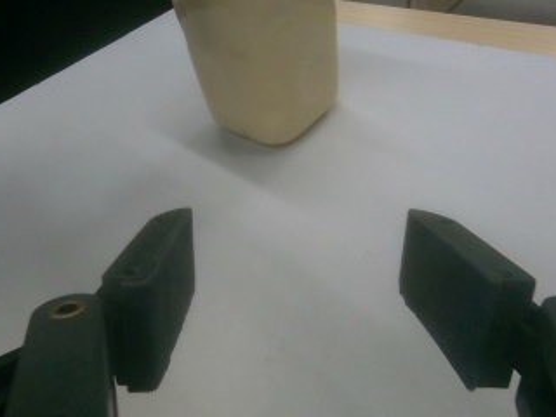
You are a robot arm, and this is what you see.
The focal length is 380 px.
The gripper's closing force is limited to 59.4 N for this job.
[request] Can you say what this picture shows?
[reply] A robot gripper's two dark fingers are open over a white surface, with a beige object partly in view beyond them.
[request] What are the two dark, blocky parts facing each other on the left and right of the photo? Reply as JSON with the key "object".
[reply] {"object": "gripper fingers"}
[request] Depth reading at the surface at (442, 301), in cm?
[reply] 8.5 centimeters.
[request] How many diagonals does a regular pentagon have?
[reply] A regular pentagon has five diagonals.
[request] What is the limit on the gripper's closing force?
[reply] The closing force is limited to 59.4 N.
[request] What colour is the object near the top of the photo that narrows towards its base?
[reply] Beige or pale yellow
